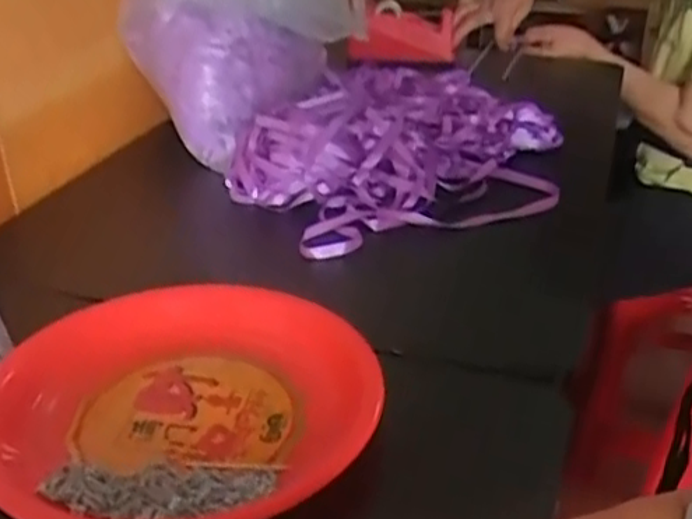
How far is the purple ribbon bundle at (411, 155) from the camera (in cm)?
82.1
